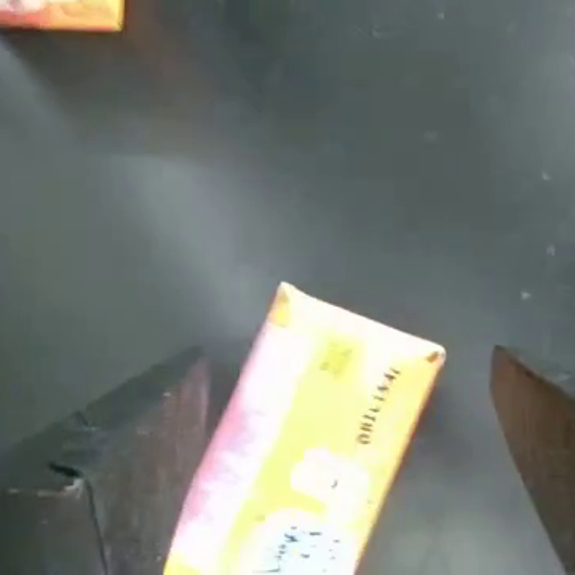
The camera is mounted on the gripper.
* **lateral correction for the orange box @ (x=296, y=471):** left
